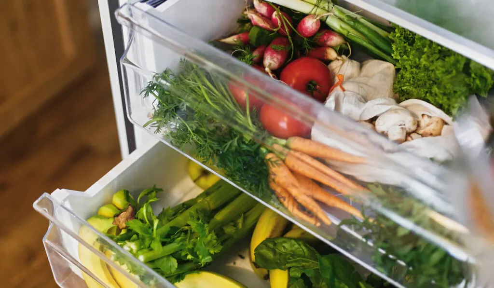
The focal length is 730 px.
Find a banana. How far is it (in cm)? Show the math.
Position in the image: (264, 232)
Edge pixels: (253, 271), (273, 211)
Apparent size = √((273 − 253)² + (271 − 211)²) = 63 px
Real size ≈ 11.0 cm
Distance = focal length × real size ÷ apparent size = 730 × 11.0 ÷ 63 = 127.5 cm
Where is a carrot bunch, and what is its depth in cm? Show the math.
Position in the image: (306, 176)
Edge pixels: (269, 147), (362, 217)
Apparent size = √((362 − 269)² + (217 − 147)²) = 116 px
Real size ≈ 15.9 cm
Distance = focal length × real size ÷ apparent size = 730 × 15.9 ÷ 116 = 100.1 cm
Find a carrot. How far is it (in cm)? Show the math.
Position in the image: (317, 170)
Edge pixels: (272, 146), (367, 190)
Apparent size = √((367 − 272)² + (190 − 146)²) = 105 px
Real size ≈ 14.1 cm
Distance = focal length × real size ÷ apparent size = 730 × 14.1 ÷ 105 = 98.0 cm
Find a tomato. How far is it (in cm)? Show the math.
Position in the image: (308, 77)
Edge pixels: (285, 67), (330, 87)
Apparent size = √((330 − 285)² + (87 − 67)²) = 49 px
Real size ≈ 7.5 cm
Distance = focal length × real size ÷ apparent size = 730 × 7.5 ÷ 49 = 111.7 cm
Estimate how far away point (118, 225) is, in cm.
120.1
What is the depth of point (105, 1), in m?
1.164
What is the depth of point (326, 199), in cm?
99.4
